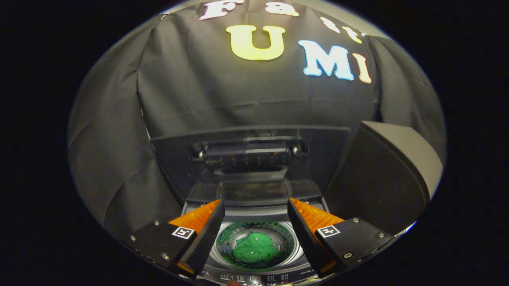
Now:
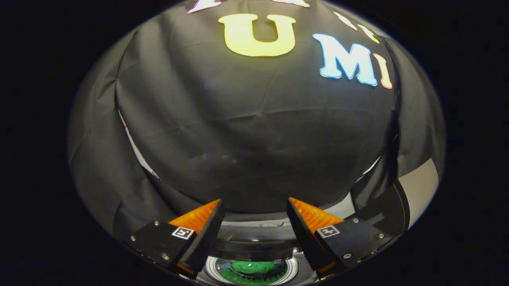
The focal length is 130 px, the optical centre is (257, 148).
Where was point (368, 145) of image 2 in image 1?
[353, 132]
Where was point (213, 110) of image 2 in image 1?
[220, 99]
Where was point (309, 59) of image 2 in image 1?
[295, 61]
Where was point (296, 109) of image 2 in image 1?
[285, 100]
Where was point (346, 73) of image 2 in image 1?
[325, 71]
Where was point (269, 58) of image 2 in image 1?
[264, 61]
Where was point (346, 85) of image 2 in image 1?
[326, 81]
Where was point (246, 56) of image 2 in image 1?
[247, 60]
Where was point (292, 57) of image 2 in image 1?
[281, 60]
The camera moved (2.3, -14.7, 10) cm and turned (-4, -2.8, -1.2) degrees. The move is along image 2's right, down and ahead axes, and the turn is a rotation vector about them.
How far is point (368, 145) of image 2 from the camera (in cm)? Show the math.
In image 1: (353, 132)
Lens distortion: too large to triangulate
Depth by eye ≈ 63.3 cm
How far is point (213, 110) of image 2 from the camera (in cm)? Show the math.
In image 1: (220, 99)
Lens distortion: too large to triangulate
Depth by eye ≈ 45.6 cm
